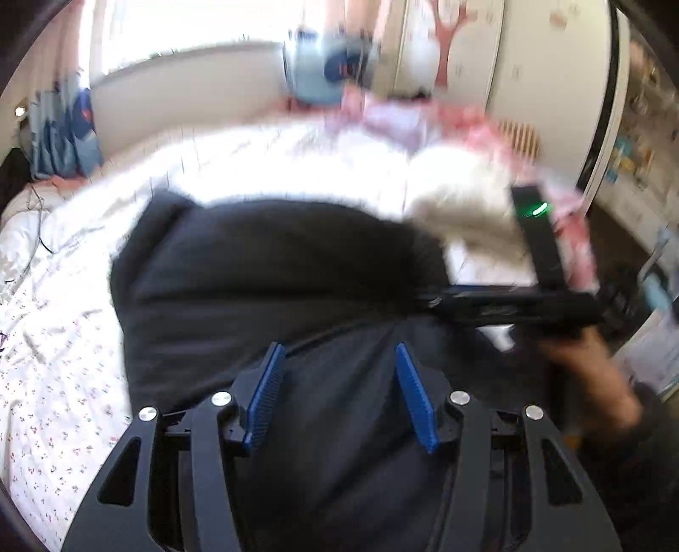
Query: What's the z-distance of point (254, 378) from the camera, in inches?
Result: 3.4 in
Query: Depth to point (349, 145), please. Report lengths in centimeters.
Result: 73.9 cm
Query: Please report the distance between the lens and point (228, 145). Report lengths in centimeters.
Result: 68.2 cm
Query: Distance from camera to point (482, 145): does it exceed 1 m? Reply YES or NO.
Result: NO
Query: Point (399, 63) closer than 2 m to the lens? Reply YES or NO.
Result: YES
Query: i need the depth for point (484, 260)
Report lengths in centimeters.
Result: 41.7 cm
